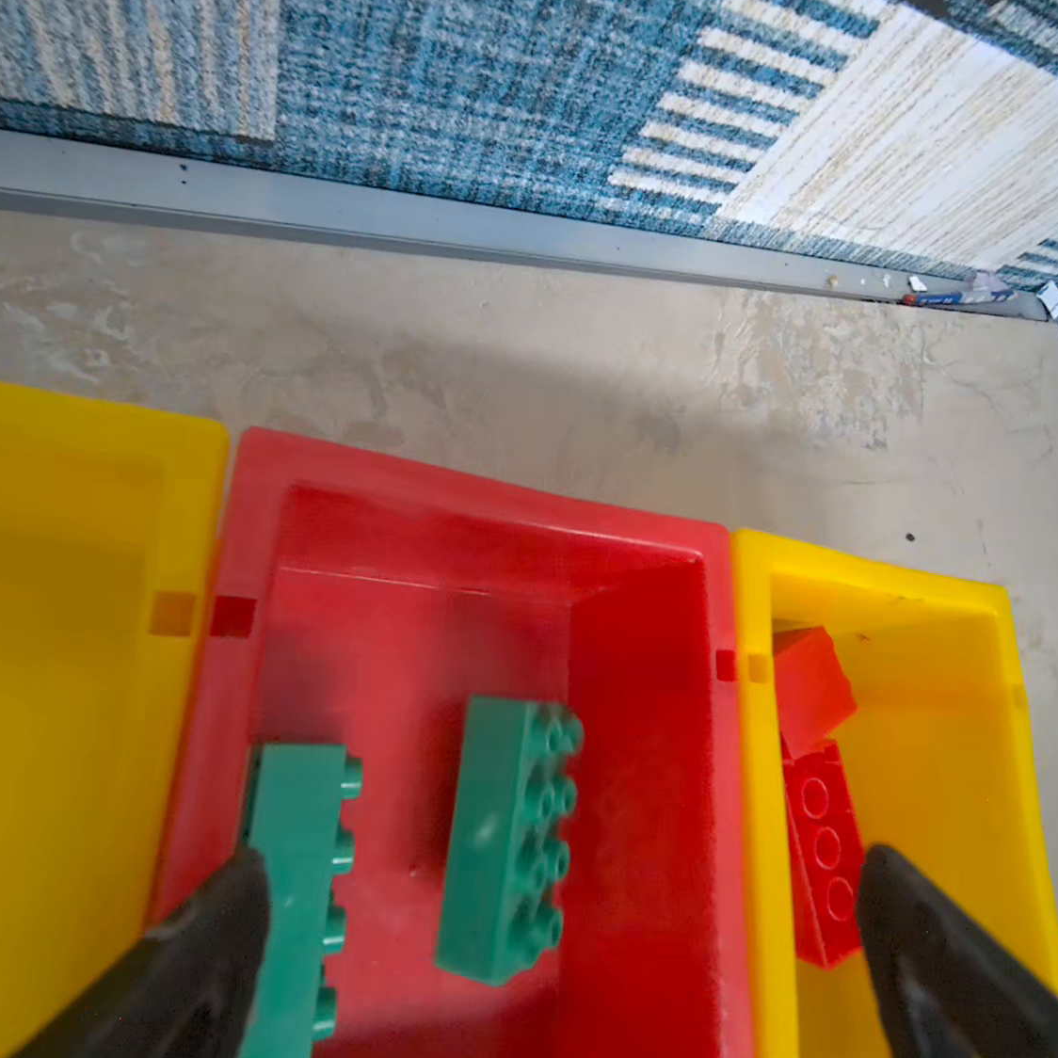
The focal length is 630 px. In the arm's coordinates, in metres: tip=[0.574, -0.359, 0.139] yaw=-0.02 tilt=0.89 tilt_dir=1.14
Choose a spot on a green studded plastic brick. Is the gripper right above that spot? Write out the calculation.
Green studded plastic brick: at (505, 858)
Going straight down, the gripper lands at: (393, 812)
Offset right in the image ≈ 0.021 m
Offset up in the image ≈ -0.009 m
Image right, in the arm's axes = (cos(yaw), sin(yaw)) = (cos(-0.02), sin(-0.02)) = (1.000, -0.020)
Image up, in the arm's axes = (-sin(yaw), cos(yaw)) = (0.020, 1.000)
Move = offset right × image right + offset up × image up = 0.021 × (1.000, -0.020) + (-0.009) × (0.020, 1.000) = (0.021, -0.009) m
Goal = tip + move = (0.574, -0.359) + (0.021, -0.009) = (0.595, -0.368) m
Length of the move = √(0.021² + (-0.009)²) = 0.023 m
Lined up (within 0.02 m)? 0.023 ≥ 0.02, so no
